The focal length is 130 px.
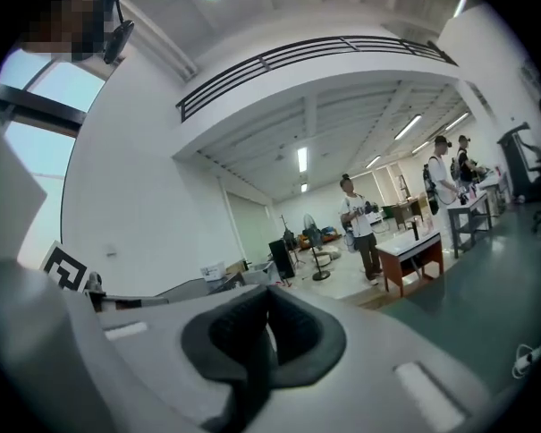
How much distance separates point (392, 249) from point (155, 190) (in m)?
2.46

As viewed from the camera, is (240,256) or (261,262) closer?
(240,256)

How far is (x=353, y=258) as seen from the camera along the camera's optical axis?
9.714 feet

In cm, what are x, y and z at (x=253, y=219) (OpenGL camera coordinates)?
(-52.5, -9.7, -416.5)

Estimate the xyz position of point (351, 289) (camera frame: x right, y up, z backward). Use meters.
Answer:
(1.301, -1.156, -1.824)

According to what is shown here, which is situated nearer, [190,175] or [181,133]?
[181,133]

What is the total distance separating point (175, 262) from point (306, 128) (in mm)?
2788

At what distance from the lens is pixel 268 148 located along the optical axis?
2553 mm

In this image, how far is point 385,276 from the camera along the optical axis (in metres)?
1.17

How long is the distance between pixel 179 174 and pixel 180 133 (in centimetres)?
58.5

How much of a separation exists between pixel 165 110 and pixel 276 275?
3335 mm

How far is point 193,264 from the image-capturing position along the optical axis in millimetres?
1383

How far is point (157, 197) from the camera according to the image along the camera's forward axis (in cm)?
119.6

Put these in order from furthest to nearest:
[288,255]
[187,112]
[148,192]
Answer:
[288,255] > [187,112] > [148,192]

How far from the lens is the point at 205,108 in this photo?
139.7 centimetres

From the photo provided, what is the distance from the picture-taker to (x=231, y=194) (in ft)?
10.87

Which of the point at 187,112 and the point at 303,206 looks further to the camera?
the point at 303,206

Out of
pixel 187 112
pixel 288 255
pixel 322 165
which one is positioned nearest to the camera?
pixel 187 112

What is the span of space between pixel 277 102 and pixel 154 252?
2032 mm

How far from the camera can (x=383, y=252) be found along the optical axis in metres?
1.14

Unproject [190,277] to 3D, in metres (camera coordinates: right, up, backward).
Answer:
(-0.869, -0.662, -1.261)

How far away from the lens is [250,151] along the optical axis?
249.4 centimetres

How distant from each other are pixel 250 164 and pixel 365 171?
16.507 ft
